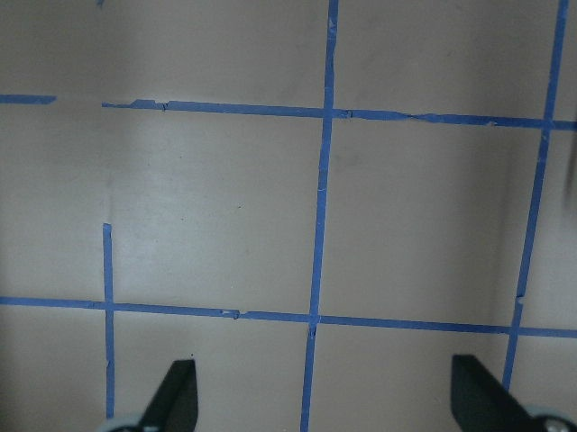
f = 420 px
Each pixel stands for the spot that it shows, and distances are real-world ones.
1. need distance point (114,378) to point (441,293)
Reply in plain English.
From point (114,378) to point (441,293) it is 0.415 meters.
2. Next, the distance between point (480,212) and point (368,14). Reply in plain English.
Point (480,212) and point (368,14) are 0.249 meters apart.
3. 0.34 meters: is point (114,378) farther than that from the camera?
Yep.
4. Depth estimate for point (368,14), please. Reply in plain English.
The distance between the lens and point (368,14) is 0.441 meters.
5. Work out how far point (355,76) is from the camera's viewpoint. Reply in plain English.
Looking through the camera, point (355,76) is about 0.453 meters away.
